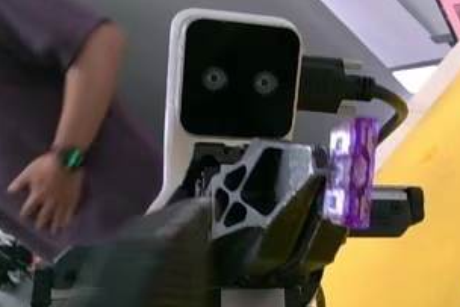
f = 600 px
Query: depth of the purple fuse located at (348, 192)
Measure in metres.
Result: 0.098 m
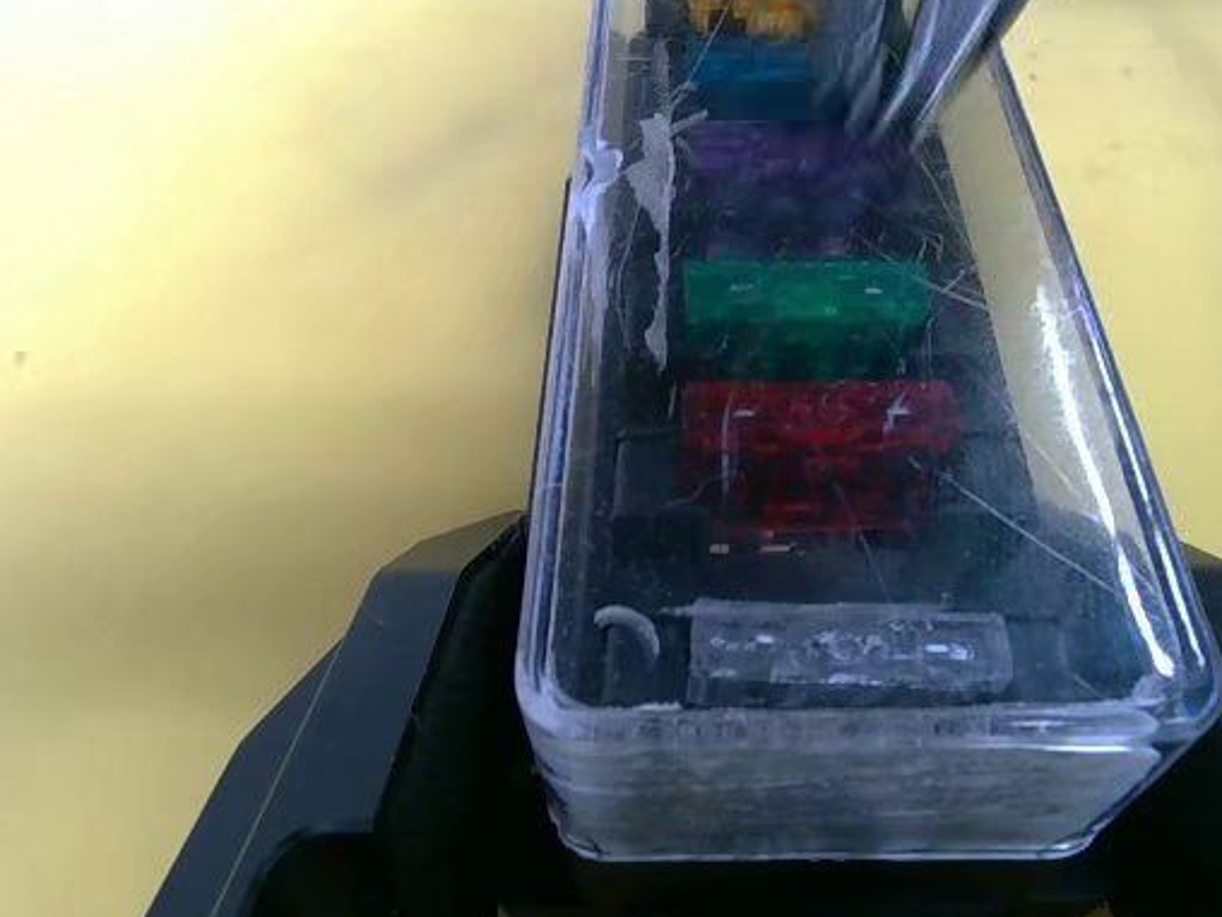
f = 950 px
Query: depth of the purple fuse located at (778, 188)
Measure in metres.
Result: 0.092 m
